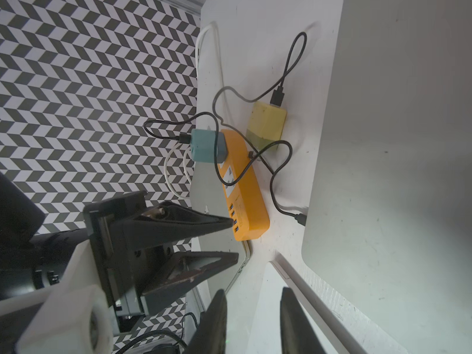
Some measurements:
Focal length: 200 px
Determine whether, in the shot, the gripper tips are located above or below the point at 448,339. above
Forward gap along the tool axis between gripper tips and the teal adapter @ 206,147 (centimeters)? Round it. 20 cm
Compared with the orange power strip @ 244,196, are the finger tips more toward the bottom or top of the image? bottom
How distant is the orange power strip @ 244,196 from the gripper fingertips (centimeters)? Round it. 16 cm
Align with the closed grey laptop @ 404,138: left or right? right
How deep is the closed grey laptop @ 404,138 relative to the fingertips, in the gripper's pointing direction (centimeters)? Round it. 5 cm
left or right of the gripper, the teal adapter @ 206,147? left
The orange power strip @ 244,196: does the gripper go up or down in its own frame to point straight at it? down
